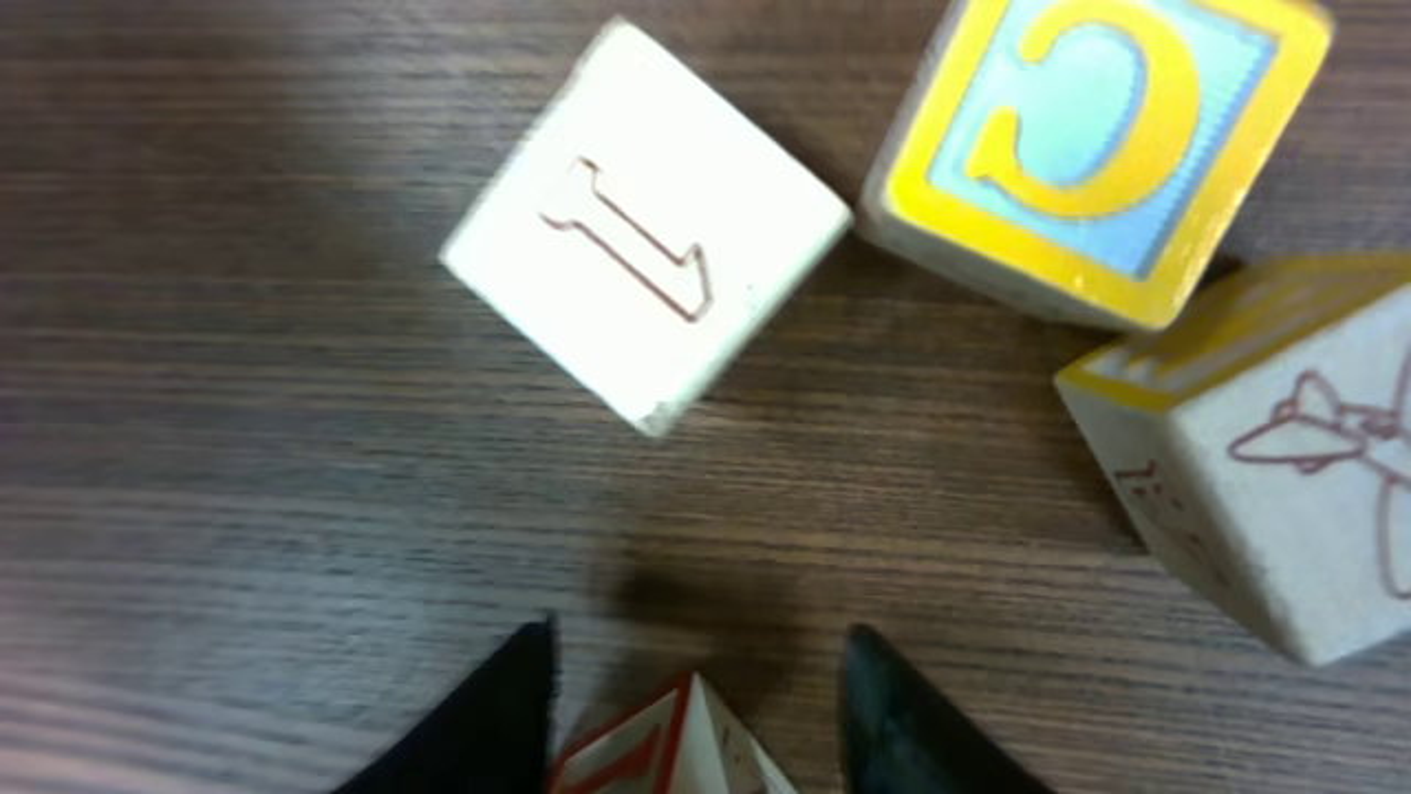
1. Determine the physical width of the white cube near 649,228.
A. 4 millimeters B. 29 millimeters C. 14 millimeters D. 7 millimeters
B.
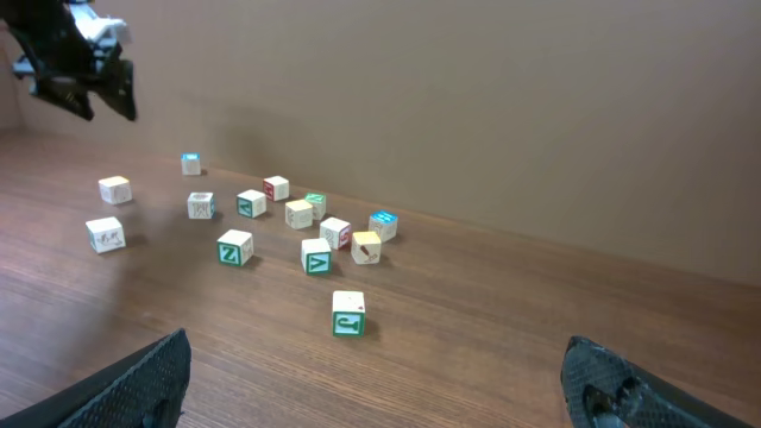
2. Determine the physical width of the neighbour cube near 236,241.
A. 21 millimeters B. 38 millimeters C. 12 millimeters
B.
